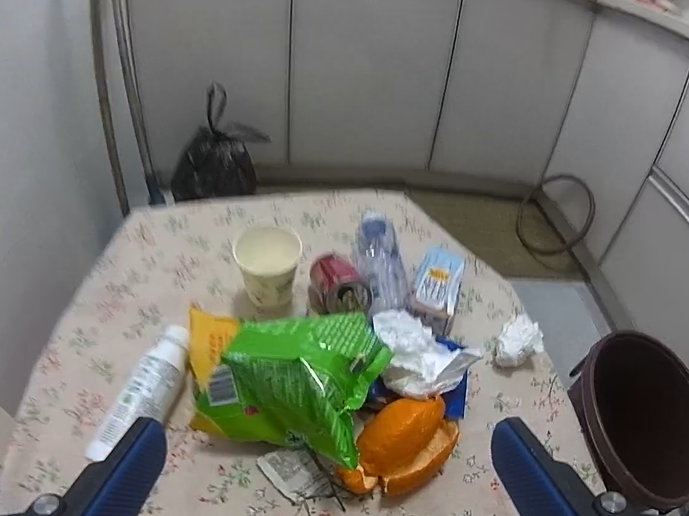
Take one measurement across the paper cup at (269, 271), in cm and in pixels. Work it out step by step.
True span ~ 5.7 cm
Edge pixels: (239, 271), (296, 271)
Span in pixels = 296 - 239 = 57 px
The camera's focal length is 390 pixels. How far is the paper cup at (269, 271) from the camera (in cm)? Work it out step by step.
Depth = focal length * true span / span in pixels = 390 * 5.7 / 57 = 39.0 cm
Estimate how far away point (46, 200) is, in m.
0.499
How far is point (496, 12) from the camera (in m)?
0.660
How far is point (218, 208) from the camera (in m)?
0.551
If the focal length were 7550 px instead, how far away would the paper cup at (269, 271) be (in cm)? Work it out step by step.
Depth = focal length * true span / span in pixels = 7550 * 5.7 / 57 = 755.0 cm
